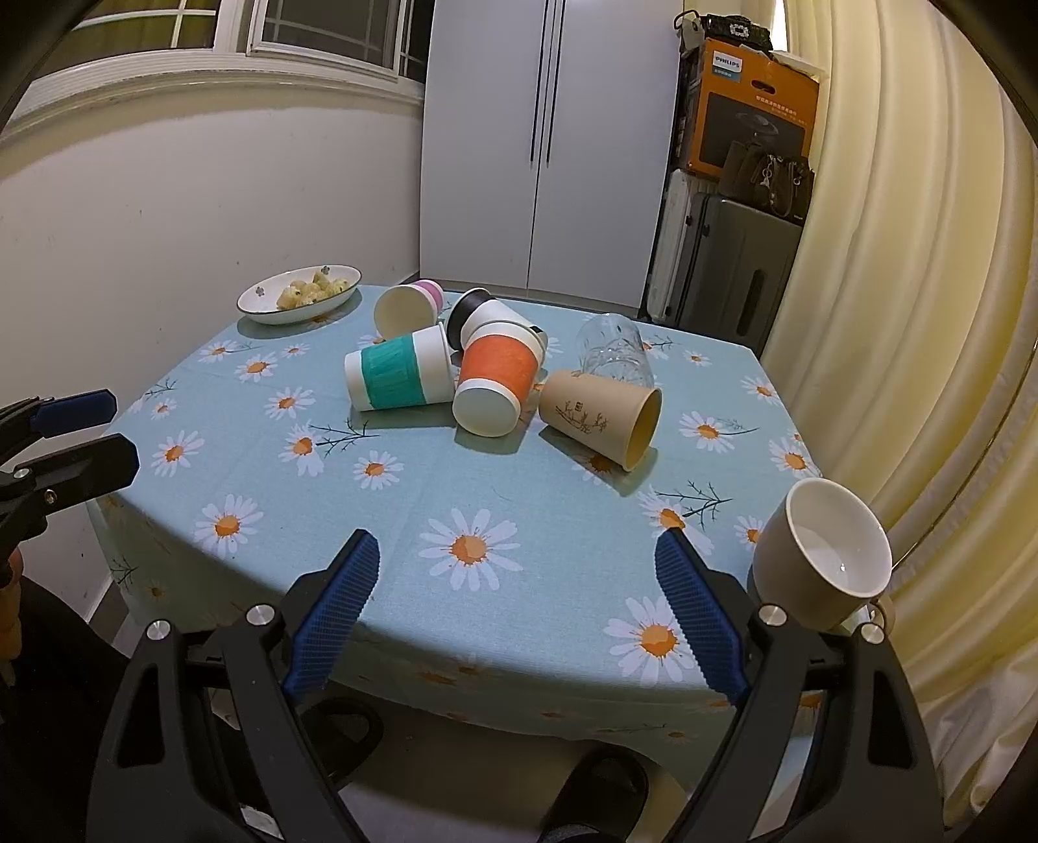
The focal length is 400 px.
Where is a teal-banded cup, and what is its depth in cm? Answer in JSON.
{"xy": [405, 370], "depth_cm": 32.2}
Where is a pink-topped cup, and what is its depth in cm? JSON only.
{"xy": [409, 308], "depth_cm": 42.7}
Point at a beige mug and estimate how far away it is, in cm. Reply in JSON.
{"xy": [819, 531], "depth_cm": 22.6}
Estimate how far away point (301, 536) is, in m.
0.242
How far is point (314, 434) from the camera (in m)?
0.324
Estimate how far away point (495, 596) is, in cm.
22.7
